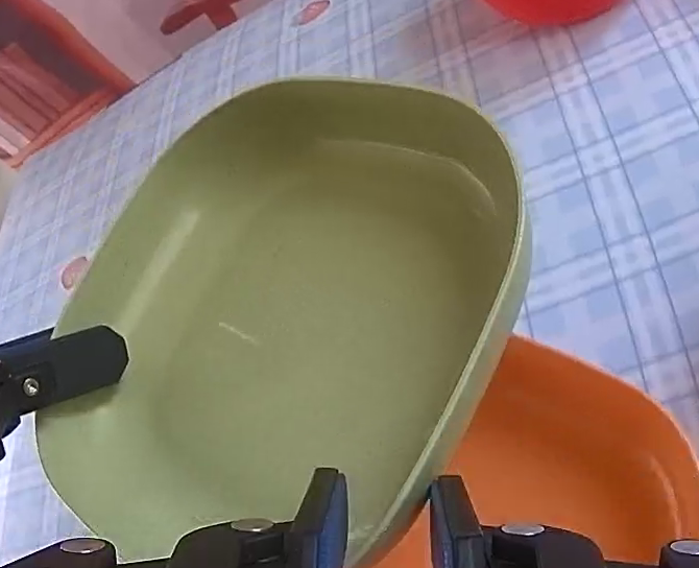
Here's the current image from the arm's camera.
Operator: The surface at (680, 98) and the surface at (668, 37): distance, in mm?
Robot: 38 mm
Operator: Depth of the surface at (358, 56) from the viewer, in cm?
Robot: 42.6 cm
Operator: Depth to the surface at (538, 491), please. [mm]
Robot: 228 mm
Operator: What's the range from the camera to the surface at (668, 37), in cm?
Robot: 30.9 cm
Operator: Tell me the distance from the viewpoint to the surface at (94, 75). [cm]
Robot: 73.2 cm
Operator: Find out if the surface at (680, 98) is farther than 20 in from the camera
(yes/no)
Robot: No
